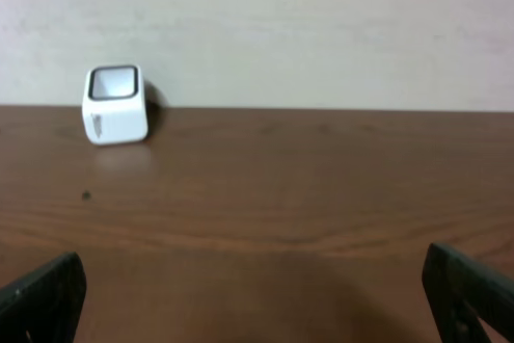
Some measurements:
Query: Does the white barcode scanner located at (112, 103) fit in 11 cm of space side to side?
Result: yes
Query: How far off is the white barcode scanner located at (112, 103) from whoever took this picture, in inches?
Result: 18.4
